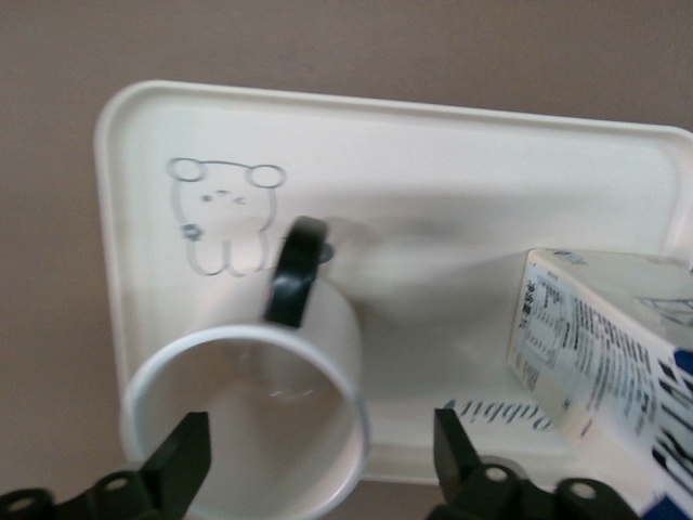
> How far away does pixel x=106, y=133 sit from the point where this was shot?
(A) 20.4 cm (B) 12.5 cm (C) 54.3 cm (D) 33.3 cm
(A) 20.4 cm
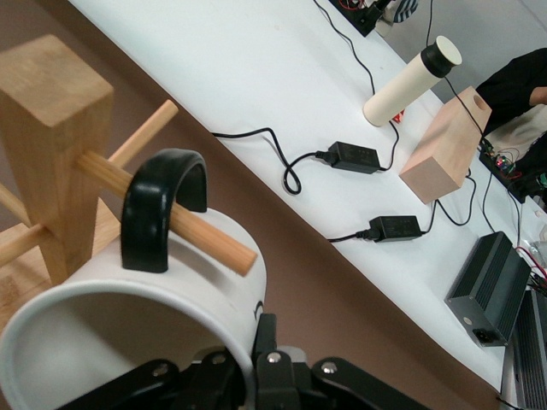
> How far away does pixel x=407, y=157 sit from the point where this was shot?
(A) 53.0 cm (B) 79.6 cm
(B) 79.6 cm
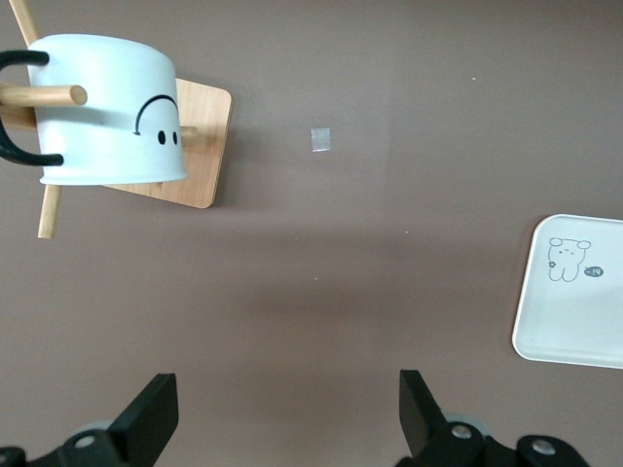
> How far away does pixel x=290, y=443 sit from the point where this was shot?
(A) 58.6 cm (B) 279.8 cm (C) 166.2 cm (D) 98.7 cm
(A) 58.6 cm
